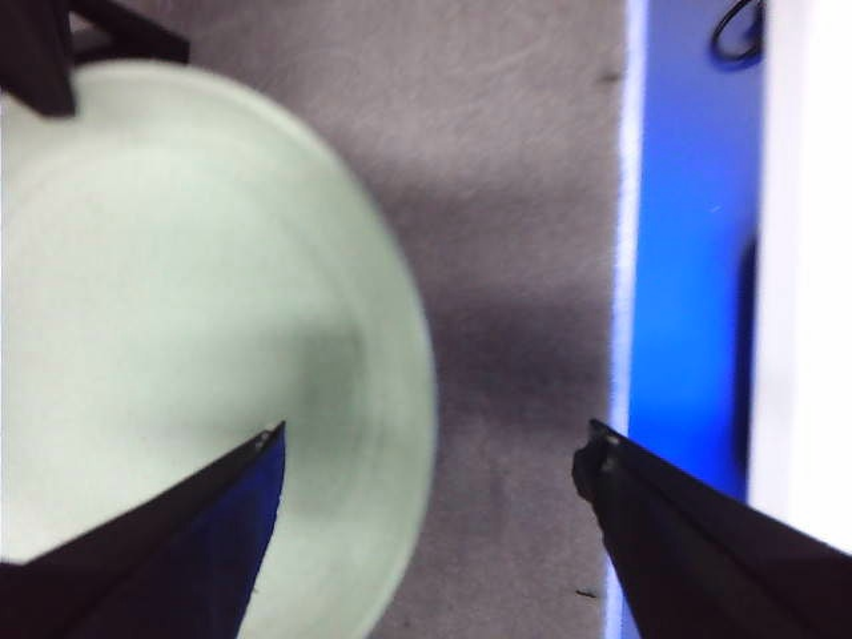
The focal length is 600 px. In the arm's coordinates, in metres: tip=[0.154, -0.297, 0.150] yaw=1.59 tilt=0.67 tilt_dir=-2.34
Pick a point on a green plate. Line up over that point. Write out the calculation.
Green plate: at (208, 286)
Where the gripper would land: (602, 410)
Offset right in the picture ≈ -0.098 m
Offset up in the picture ≈ 0.045 m
Picture right, in the arm's axes = (cos(yaw), sin(yaw)) = (cos(1.59), sin(1.59)) = (-0.019, 1.000)
Picture up, in the arm's axes = (-sin(yaw), cos(yaw)) = (-1.000, -0.019)
Move = offset right · picture right + offset up · picture up = -0.098 · (-0.019, 1.000) + 0.045 · (-1.000, -0.019) = (-0.043, -0.099) m
New position = tip + move = (0.154, -0.297) + (-0.043, -0.099) = (0.111, -0.396) m
Length of the move = √((-0.043)² + (-0.099)²) = 0.108 m
Lined up before moving (within 0.02 m)? 0.108 ≥ 0.02, so no
